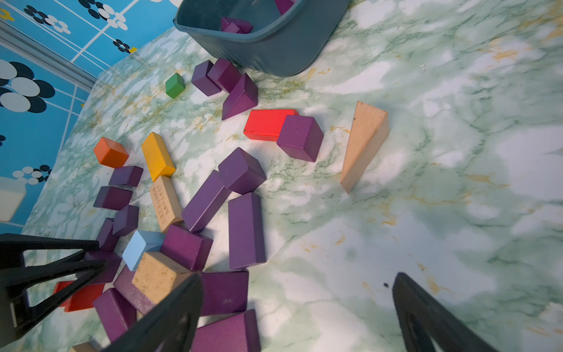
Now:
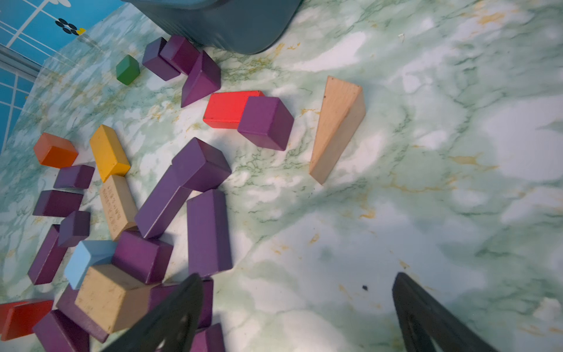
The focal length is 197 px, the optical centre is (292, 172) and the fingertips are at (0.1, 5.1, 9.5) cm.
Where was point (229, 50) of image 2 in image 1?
[266, 72]
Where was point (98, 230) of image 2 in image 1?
[146, 223]
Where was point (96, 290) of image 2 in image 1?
[151, 272]
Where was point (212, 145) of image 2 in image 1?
[251, 154]
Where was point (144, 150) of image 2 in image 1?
[188, 156]
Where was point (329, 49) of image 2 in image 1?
[357, 75]
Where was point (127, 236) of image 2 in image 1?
[174, 229]
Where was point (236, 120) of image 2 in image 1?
[275, 134]
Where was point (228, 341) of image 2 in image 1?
[261, 325]
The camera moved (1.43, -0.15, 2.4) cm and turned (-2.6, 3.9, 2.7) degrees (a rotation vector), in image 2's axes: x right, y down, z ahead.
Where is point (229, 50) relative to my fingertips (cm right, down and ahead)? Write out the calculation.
In image 1: (266, 72)
Lens distortion: small, but non-square pixels can throw off triangulation
Depth by eye: about 21.3 cm
Right of the camera: about -6.8 cm
Down from the camera: about -12.4 cm
Offset = (right, down, depth) - fingertips = (-6.8, -12.4, 21.3) - (0.1, 5.1, 9.5) = (-6.9, -17.5, 11.8) cm
Would the fingertips close on that exact spot? no
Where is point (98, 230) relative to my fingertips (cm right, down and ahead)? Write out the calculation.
In image 1: (146, 223)
Lens distortion: small
With the camera's turn undone = (146, 223) rotated by (2.6, -3.9, -2.7) degrees = (129, 223)
Shift in x = 129 - 98 = 31 px
Pixels from centre = 129 - 292 = -163 px
Depth = (focal length * move right - pixels from centre * move ahead) / shift = (197 * 1.43 - (-163) * 2.4) / 31 = (281.71 - (-391.2)) / 31 = 672.91 / 31 = 21.7 cm
Right of the camera: about -21.4 cm
Down from the camera: about 6.0 cm
Offset = (right, down, depth) - fingertips = (-21.4, 6.0, 21.7) - (0.1, 5.1, 9.5) = (-21.5, 0.9, 12.2) cm
Would the fingertips close on that exact spot? no
